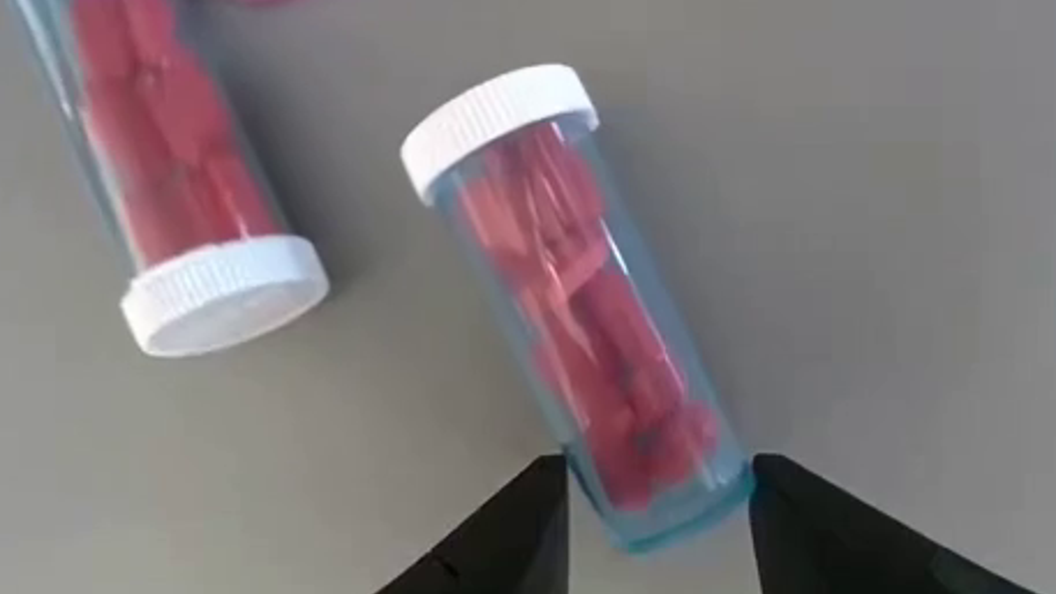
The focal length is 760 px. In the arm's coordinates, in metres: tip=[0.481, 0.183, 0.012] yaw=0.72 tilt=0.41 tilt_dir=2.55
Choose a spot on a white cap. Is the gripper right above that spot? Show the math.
White cap: at (534, 93)
Where the gripper would land: (679, 496)
Offset right in the image ≈ -0.018 m
Offset up in the image ≈ 0.052 m
Image right, in the arm's axes = (cos(yaw), sin(yaw)) = (cos(0.72), sin(0.72)) = (0.752, 0.659)
Image up, in the arm's axes = (-sin(yaw), cos(yaw)) = (-0.659, 0.752)
Move = offset right × image right + offset up × image up = -0.018 × (0.752, 0.659) + 0.052 × (-0.659, 0.752) = (-0.048, 0.027) m
New position = tip + move = (0.481, 0.183) + (-0.048, 0.027) = (0.433, 0.210) m
Length of the move = √((-0.048)² + 0.027²) = 0.055 m
Lined up (within 0.02 m)? 0.055 ≥ 0.02, so no
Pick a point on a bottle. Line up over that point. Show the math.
Bottle: at (504, 165)
Where the gripper would land: (679, 496)
Offset right in the image ≈ -0.022 m
Offset up in the image ≈ 0.043 m
Image right, in the arm's axes = (cos(yaw), sin(yaw)) = (cos(0.72), sin(0.72)) = (0.752, 0.659)
Image up, in the arm's axes = (-sin(yaw), cos(yaw)) = (-0.659, 0.752)
Move = offset right × image right + offset up × image up = -0.022 × (0.752, 0.659) + 0.043 × (-0.659, 0.752) = (-0.045, 0.018) m
New position = tip + move = (0.481, 0.183) + (-0.045, 0.018) = (0.436, 0.201) m
Length of the move = √((-0.045)² + 0.018²) = 0.048 m
Lined up to begin with (within 0.02 m)? 0.048 ≥ 0.02, so no
